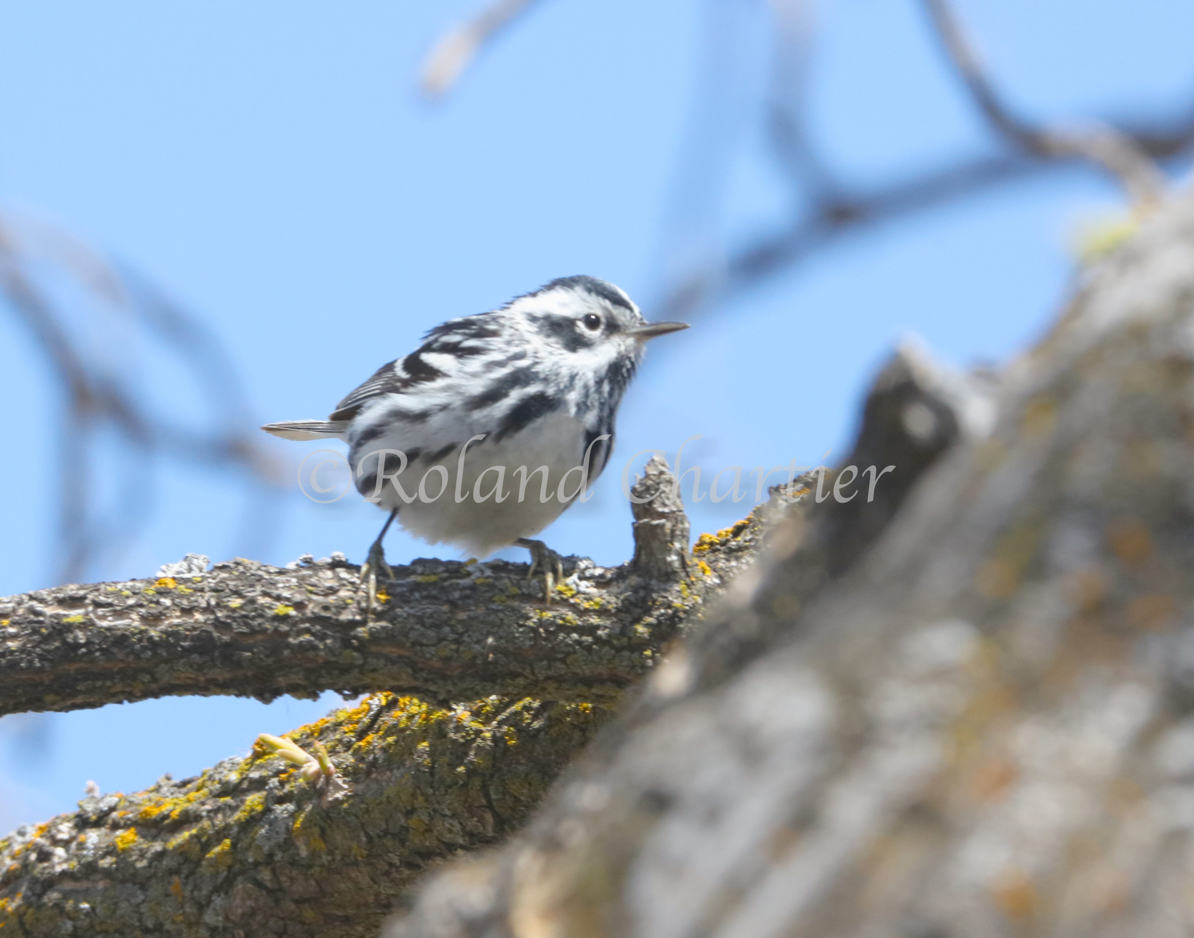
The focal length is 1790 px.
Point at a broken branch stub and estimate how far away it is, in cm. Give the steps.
Location: (659, 524)
Endpoints: (655, 456), (664, 581)
Size in pixels = √((664 − 655)² + (581 − 456)²) = 125 px
Real size ≈ 2.8 cm
Depth = focal length × real size / size in pixels = 1790 × 2.8 / 125 = 40.1 cm
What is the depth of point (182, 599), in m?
0.38
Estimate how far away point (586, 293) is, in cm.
50.7
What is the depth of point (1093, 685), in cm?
23.7
